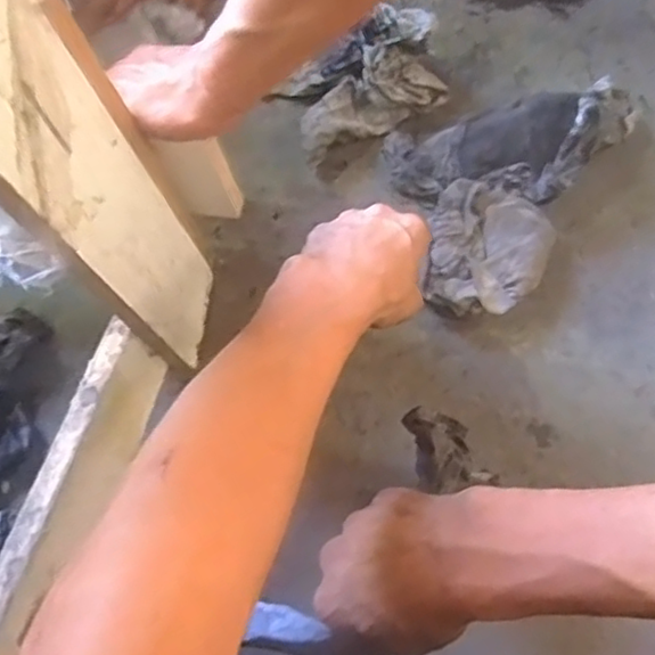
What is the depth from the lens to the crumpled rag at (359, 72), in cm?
68.6
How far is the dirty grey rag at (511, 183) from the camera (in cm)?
64.4
